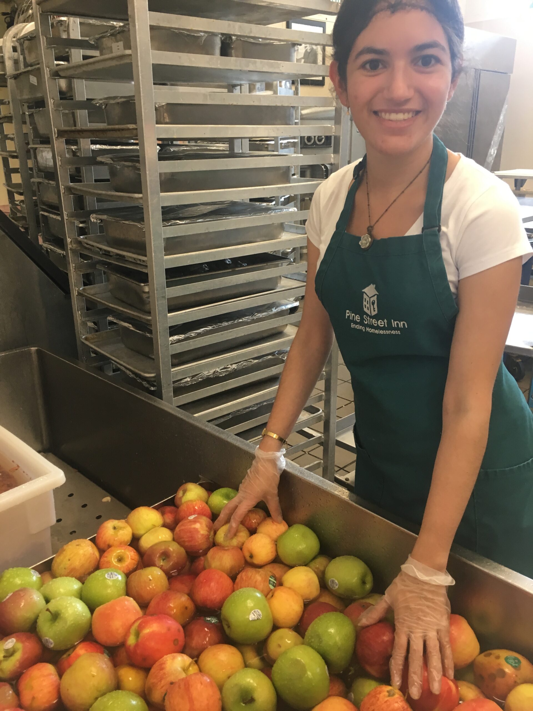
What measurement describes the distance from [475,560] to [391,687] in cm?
27

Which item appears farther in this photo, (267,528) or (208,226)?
(208,226)

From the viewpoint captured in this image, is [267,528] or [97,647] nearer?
[97,647]

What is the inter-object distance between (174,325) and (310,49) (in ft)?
6.97

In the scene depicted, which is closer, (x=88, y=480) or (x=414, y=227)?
(x=414, y=227)

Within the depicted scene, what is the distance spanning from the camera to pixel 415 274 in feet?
3.61

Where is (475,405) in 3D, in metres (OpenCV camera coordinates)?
(0.37, 0.09, 0.99)

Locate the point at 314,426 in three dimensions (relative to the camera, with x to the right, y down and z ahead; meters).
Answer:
(0.28, 0.41, 3.20)

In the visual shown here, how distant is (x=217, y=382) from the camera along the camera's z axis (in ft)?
6.45

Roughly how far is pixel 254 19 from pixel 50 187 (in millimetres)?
1210

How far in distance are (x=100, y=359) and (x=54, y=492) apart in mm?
531

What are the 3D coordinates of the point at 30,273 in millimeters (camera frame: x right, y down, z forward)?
(-925, -321, 2176)

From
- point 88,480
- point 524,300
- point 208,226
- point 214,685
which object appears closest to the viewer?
point 214,685

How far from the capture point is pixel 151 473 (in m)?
1.73

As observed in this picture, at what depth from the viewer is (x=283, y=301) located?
204 centimetres

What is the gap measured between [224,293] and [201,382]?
323mm

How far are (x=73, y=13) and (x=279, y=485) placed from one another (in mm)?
1607

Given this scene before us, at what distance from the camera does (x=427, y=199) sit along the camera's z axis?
1.08 m

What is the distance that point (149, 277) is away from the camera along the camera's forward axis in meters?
1.61

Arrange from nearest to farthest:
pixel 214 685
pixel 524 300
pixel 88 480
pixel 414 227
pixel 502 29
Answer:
1. pixel 214 685
2. pixel 414 227
3. pixel 88 480
4. pixel 524 300
5. pixel 502 29

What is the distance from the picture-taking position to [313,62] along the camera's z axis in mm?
3217

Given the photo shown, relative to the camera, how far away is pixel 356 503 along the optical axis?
1.16 m

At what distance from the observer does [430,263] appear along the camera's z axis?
3.52 feet
